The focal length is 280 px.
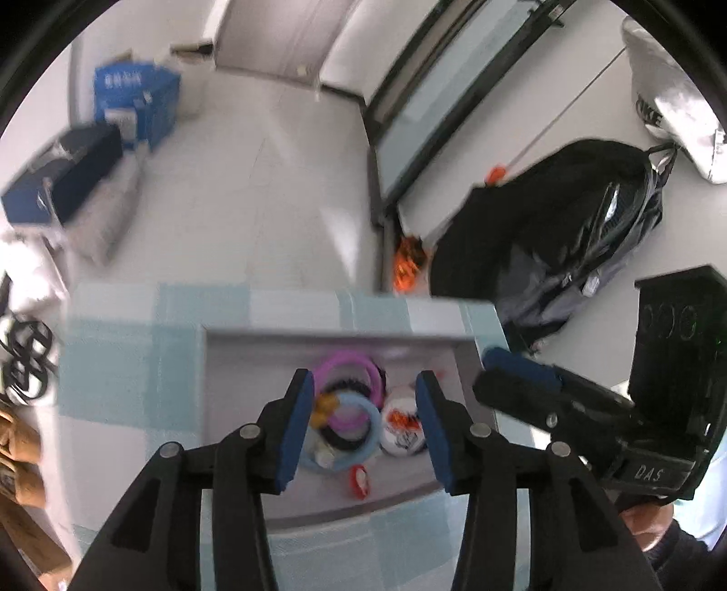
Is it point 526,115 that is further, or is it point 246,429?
point 526,115

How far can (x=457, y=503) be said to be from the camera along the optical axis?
0.625ft

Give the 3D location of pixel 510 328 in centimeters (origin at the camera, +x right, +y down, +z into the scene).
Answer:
(22.6, 2.8, 38.9)

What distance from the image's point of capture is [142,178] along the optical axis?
62.8cm

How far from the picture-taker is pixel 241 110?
1033 millimetres

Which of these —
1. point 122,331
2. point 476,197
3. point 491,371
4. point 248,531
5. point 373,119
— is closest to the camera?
point 248,531

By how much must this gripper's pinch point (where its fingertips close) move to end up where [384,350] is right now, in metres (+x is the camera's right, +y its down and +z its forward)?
(0.014, -0.009, 0.050)

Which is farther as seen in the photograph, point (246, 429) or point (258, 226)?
point (258, 226)

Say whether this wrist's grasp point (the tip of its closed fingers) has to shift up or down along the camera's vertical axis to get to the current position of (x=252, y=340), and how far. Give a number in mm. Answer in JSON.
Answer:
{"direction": "up", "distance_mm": 20}

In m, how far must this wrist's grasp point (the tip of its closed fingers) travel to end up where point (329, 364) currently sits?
0.043

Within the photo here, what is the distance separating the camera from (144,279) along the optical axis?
529mm

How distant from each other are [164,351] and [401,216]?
900 mm

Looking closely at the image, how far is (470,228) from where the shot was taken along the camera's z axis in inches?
17.91

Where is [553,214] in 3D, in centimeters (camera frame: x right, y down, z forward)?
(23.5, -11.9, 27.3)

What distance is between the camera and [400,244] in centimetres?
86.3

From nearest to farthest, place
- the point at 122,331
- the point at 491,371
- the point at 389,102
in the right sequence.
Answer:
the point at 491,371
the point at 122,331
the point at 389,102

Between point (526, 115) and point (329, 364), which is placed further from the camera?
point (526, 115)

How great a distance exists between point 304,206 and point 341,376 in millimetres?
825

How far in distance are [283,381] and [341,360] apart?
0.142 ft

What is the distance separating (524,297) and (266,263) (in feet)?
2.046

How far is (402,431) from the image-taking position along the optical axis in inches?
7.23

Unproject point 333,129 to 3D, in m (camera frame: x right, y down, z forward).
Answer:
(-0.159, -0.966, 1.269)

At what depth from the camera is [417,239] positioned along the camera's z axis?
0.781 meters

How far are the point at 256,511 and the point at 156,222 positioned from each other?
83.9 centimetres

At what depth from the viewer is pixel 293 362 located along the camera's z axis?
174 millimetres

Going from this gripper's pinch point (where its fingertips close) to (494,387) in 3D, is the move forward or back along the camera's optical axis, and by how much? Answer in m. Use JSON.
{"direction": "back", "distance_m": 0.022}

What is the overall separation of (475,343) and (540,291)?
0.767 feet
